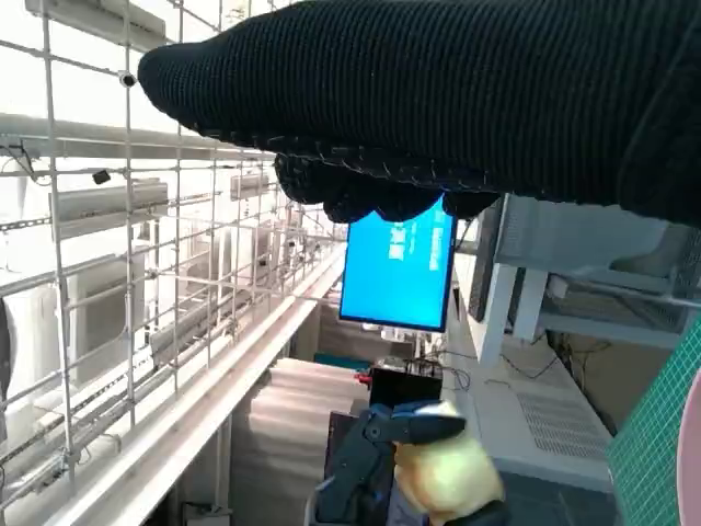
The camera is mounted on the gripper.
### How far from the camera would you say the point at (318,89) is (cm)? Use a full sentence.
Along the camera's viewing axis, the point at (318,89) is 6.3 cm out.

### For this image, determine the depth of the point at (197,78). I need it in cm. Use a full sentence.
The point at (197,78) appears at a camera distance of 7.1 cm.

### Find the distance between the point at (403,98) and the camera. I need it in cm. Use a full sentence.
The point at (403,98) is at a depth of 6.1 cm.

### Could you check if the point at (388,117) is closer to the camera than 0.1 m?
yes

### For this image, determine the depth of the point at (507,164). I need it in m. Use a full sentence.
Measured from the camera, the point at (507,164) is 0.060 m away.

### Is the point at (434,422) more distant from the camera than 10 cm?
yes

